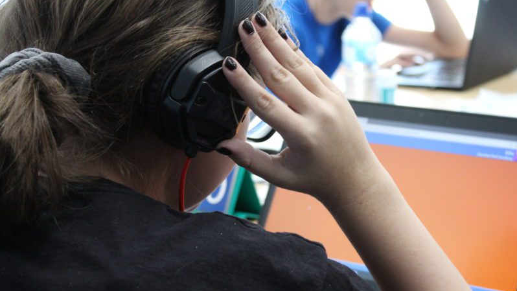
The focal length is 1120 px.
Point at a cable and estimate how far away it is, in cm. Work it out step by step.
Location: (183, 181)
Opposite edges: (180, 210), (187, 156)
Size in pixels = √((187 − 180)² + (210 − 156)²) = 54 px
Physical size ≈ 5.1 cm
Distance from the camera = focal length × physical size ÷ size in pixels = 1120 × 5.1 ÷ 54 = 105.8 cm
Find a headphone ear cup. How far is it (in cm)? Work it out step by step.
Location: (160, 95)
Opposite edges: (157, 135), (177, 55)
Size in pixels = √((177 − 157)² + (135 − 55)²) = 82 px
Physical size ≈ 7.1 cm
Distance from the camera = focal length × physical size ÷ size in pixels = 1120 × 7.1 ÷ 82 = 97.0 cm
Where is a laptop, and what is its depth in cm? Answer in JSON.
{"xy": [453, 197], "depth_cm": 127.8}
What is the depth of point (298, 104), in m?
1.008
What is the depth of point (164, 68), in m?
0.970
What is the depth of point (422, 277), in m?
1.060
